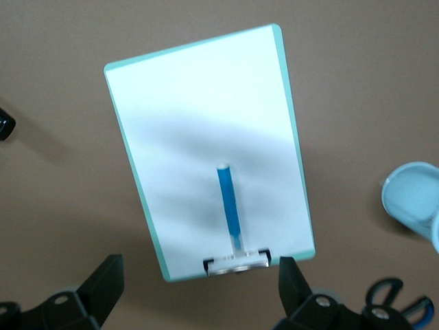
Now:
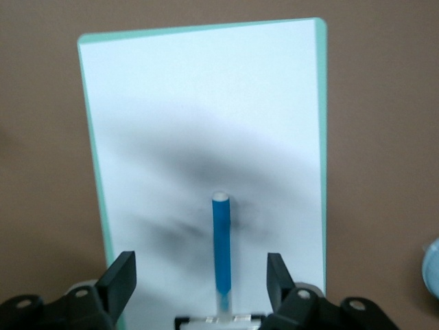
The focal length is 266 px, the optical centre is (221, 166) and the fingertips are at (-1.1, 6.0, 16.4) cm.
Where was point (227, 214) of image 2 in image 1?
[229, 178]
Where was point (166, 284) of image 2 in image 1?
[193, 238]
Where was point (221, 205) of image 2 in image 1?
[224, 172]
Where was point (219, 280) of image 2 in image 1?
[231, 226]
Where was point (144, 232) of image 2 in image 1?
[173, 202]
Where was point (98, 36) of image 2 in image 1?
[118, 63]
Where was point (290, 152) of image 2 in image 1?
[269, 129]
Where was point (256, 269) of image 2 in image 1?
[257, 216]
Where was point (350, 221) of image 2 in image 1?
[321, 171]
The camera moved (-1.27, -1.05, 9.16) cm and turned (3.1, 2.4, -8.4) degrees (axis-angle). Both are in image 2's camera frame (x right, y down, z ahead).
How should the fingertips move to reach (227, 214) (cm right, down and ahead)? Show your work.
Match in image 1: (229, 178)
Lens distortion: small
Without the rotation = (229, 178) rotated by (-3.1, -2.4, 8.4) degrees = (215, 193)
Parallax in y = 193 − 214 = -21 px
Pixels from centre = 193 − 166 = 27 px
Depth = (focal length × move down − pixels from centre × move ahead) ÷ parallax = (266 × (-1.05) − 27 × 9.16) ÷ (-21) = (-279.3 − 247.32) ÷ (-21) = -526.62 ÷ (-21) = 25.1 cm
Right of the camera = (x − centre x) × depth ÷ focal length = (227 − 221) × 25.1 ÷ 266 = 0.6 cm
Down from the camera = (y − centre y) × depth ÷ focal length = (214 − 166) × 25.1 ÷ 266 = 4.5 cm
From the fingertips = (right, down, depth) − fingertips = (0.6, 4.5, 25.1) − (-1.1, 6.0, 16.4) = (1.7, -1.5, 8.7) cm
Would closing now pinch that exact spot? no
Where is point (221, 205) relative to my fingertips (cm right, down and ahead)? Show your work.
Match in image 1: (224, 172)
Lens distortion: small
Without the rotation = (224, 172) rotated by (-3.1, -2.4, 8.4) degrees = (211, 186)
Parallax in y = 186 − 205 = -19 px
Pixels from centre = 186 − 166 = 20 px
Depth = (focal length × move down − pixels from centre × move ahead) ÷ parallax = (266 × (-1.05) − 20 × 9.16) ÷ (-19) = (-279.3 − 183.2) ÷ (-19) = -462.5 ÷ (-19) = 24.3 cm
Right of the camera = (x − centre x) × depth ÷ focal length = (221 − 221) × 24.3 ÷ 266 = 0.0 cm
Down from the camera = (y − centre y) × depth ÷ focal length = (205 − 166) × 24.3 ÷ 266 = 3.6 cm
From the fingertips = (right, down, depth) − fingertips = (0.0, 3.6, 24.3) − (-1.1, 6.0, 16.4) = (1.1, -2.4, 7.9) cm
Would closing now pinch that exact spot? no
